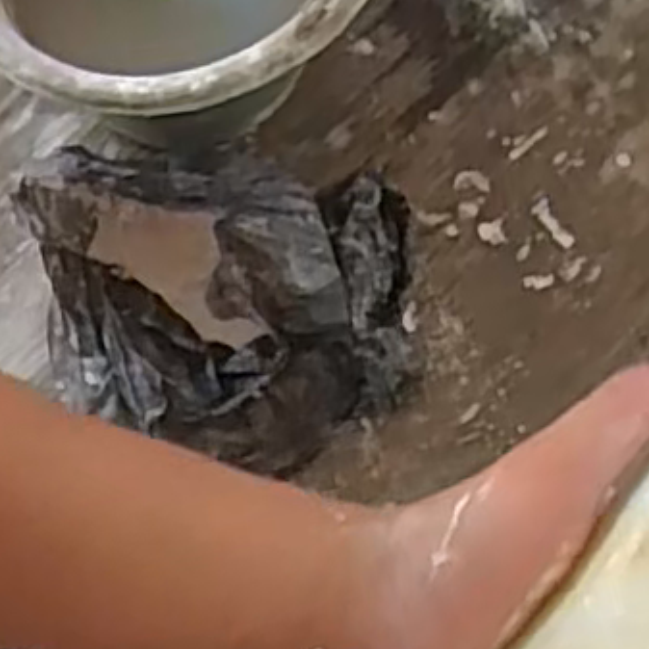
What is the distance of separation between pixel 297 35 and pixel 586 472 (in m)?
0.35

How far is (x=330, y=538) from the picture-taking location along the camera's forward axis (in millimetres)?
351

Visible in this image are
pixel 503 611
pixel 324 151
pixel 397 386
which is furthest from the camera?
pixel 324 151

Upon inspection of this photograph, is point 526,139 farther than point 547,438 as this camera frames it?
Yes

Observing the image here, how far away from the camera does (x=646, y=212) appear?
763 millimetres

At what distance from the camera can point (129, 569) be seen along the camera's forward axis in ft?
1.16

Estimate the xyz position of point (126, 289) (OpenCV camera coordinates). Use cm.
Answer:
(-11.1, -1.9, 68.8)

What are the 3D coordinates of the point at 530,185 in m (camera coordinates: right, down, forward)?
(0.130, -0.087, 0.787)

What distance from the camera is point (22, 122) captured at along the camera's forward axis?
31.01 inches

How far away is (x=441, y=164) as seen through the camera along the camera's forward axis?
2.591 feet

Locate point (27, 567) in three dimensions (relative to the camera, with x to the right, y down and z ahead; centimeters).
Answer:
(-8.6, 7.0, 35.6)

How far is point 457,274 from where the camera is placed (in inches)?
29.98

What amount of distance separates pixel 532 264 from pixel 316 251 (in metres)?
0.15

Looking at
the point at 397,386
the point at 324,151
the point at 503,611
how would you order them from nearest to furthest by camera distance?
1. the point at 503,611
2. the point at 397,386
3. the point at 324,151

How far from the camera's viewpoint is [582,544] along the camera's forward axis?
33.8 centimetres

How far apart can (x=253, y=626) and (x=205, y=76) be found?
0.34 m

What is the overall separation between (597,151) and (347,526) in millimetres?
498

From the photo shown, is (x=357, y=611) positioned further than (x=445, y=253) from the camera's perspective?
No

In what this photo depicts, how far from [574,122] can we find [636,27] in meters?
0.08

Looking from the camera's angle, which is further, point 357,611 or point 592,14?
point 592,14

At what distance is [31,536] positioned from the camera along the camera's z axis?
35.2cm

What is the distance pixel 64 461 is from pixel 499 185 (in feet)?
1.58

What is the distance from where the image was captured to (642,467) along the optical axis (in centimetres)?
34.0
